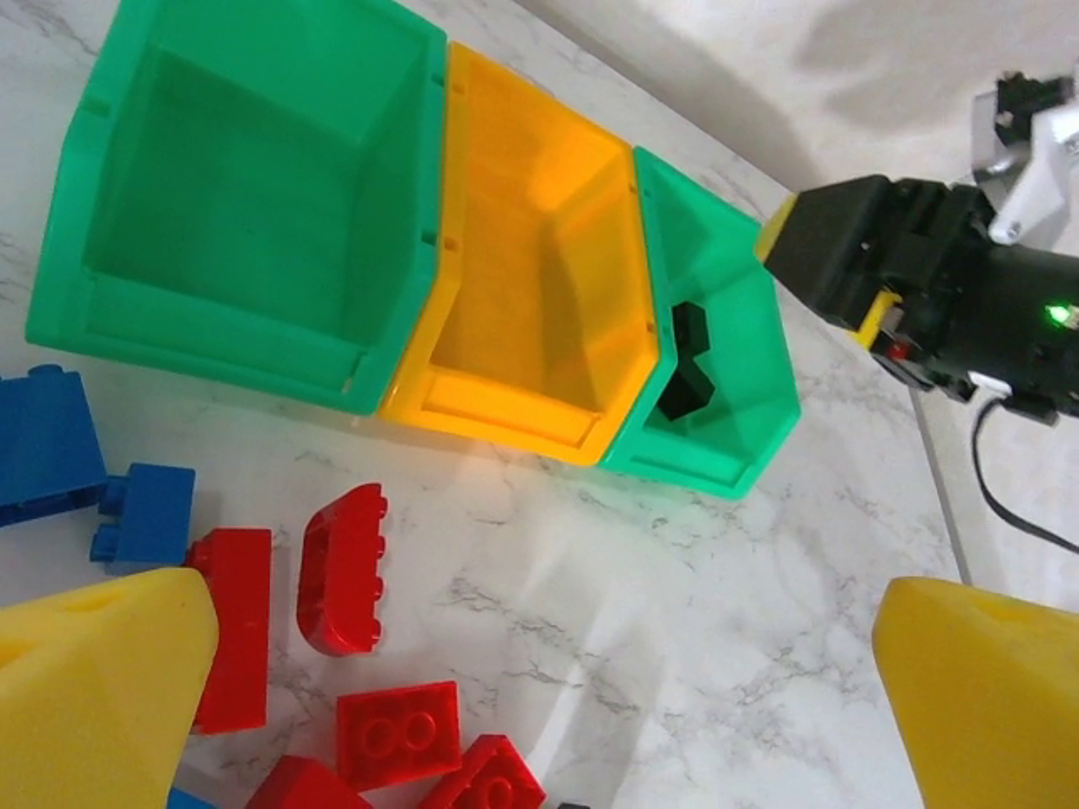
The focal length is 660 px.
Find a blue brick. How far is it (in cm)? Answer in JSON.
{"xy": [51, 450], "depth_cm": 19.9}
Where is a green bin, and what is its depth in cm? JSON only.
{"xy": [241, 236], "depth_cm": 29.6}
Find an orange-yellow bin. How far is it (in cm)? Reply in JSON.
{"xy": [533, 349], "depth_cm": 37.9}
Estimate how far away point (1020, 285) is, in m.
0.241
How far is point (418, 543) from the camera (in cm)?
29.8
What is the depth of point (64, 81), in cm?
27.3
